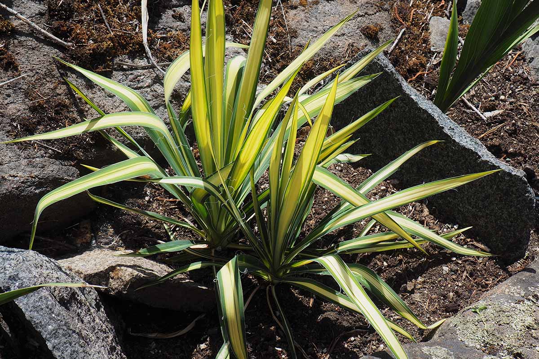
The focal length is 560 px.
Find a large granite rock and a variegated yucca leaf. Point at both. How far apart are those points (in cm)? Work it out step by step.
Large granite rock: pixel (441, 160), depth ~ 121.3 cm
Variegated yucca leaf: pixel (387, 205), depth ~ 91.4 cm
Difference in the image plane ~ 20.0 cm
Depth difference = 121.3 - 91.4 = 29.9 cm
Straight-line distance = sqrt(difference in the image plane**2 + depth difference**2) = sqrt(20.0**2 + 29.9**2) = 36.0 cm
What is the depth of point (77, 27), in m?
1.25
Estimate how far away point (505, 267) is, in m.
1.20
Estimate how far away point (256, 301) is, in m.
1.12
